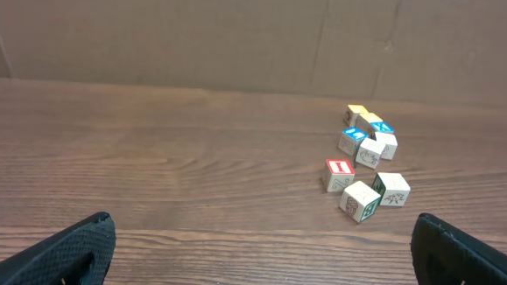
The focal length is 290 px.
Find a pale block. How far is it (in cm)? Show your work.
Pixel: (339, 171)
Opposite edges: (338, 159), (338, 191)
Apparent span = 191 - 159 = 32 px
True span ≈ 4.1 cm
Depth = focal length * true span / apparent span = 290 * 4.1 / 32 = 37.2 cm
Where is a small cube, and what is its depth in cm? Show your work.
Pixel: (360, 198)
Opposite edges: (345, 189), (373, 212)
Apparent span = sqrt((373 - 345)^2 + (212 - 189)^2) = 36 px
True span ≈ 4.2 cm
Depth = focal length * true span / apparent span = 290 * 4.2 / 36 = 33.8 cm
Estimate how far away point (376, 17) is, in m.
0.558
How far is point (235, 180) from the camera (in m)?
0.365
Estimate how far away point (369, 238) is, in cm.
30.5
